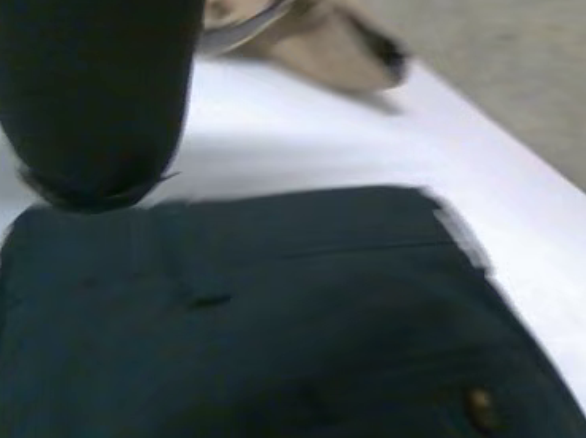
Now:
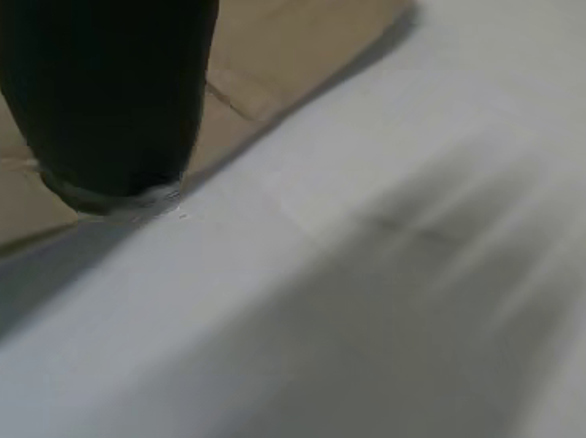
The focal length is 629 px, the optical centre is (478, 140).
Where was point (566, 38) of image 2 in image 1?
out of view
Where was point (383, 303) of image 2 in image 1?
out of view
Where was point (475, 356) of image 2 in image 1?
out of view
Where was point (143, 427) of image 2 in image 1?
out of view
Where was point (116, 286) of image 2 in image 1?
out of view
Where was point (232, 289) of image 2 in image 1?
out of view
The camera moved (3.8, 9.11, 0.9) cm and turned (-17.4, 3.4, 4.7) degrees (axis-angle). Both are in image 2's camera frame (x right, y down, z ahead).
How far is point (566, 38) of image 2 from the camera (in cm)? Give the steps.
In image 1: out of view, so can't triangulate
Depth by eye ≈ 49.0 cm
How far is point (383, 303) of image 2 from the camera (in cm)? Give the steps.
In image 1: out of view, so can't triangulate
Depth by eye ≈ 22.1 cm
